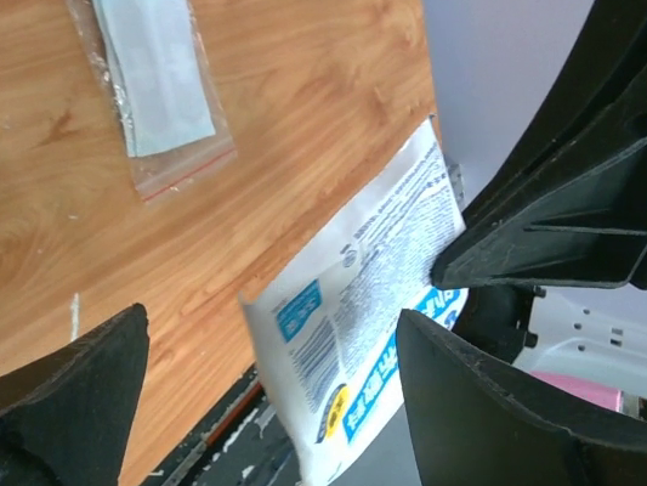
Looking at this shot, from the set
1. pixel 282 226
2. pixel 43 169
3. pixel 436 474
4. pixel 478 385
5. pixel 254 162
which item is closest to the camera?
pixel 478 385

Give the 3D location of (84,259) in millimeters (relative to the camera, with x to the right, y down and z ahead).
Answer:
(-126, 9, 265)

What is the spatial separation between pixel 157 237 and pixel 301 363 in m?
0.194

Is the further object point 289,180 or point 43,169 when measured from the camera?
point 289,180

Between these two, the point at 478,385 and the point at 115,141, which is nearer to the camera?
the point at 478,385

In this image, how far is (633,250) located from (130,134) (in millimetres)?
244

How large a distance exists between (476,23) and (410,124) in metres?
0.158

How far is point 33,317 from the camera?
241 millimetres

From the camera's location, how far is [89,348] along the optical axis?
10.3 cm

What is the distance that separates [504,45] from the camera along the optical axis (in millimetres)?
660

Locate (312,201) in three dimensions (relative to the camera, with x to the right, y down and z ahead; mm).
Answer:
(-11, -35, 447)

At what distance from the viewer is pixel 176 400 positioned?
12.74 inches

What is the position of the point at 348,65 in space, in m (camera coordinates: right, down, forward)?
(0.022, -0.164, 0.493)

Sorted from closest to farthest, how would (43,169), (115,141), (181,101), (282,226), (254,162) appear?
(43,169)
(115,141)
(181,101)
(254,162)
(282,226)

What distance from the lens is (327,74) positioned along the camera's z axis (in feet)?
1.511

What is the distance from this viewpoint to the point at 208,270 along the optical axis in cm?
34.3

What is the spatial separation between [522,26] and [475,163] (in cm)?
19.0

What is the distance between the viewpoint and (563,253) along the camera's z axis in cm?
20.8

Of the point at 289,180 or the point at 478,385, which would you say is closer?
the point at 478,385

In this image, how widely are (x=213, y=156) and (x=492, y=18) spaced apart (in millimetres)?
464

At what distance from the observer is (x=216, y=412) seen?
1.180ft

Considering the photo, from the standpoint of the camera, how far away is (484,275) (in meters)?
0.194

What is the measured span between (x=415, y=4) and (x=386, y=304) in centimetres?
53.9
